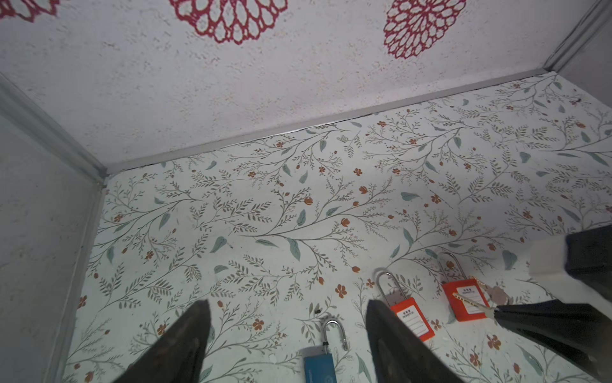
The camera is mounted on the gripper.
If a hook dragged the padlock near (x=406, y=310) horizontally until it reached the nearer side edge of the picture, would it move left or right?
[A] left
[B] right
B
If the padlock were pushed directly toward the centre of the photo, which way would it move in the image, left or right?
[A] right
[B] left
B
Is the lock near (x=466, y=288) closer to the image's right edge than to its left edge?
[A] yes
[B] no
A
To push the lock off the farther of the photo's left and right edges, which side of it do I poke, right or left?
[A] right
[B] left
A
